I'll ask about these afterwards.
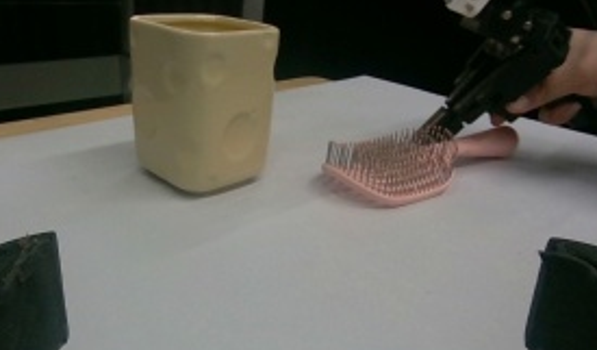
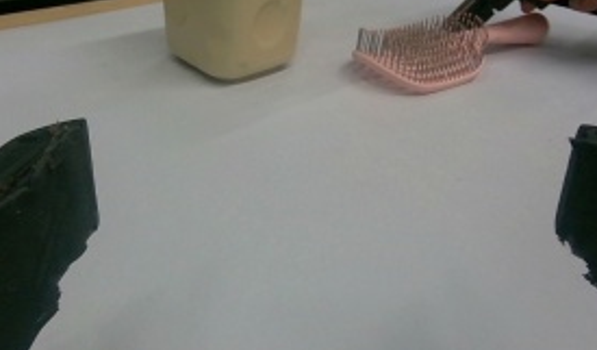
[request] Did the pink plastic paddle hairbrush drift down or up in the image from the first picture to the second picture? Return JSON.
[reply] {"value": "up"}
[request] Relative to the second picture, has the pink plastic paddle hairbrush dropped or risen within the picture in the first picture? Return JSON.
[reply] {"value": "dropped"}
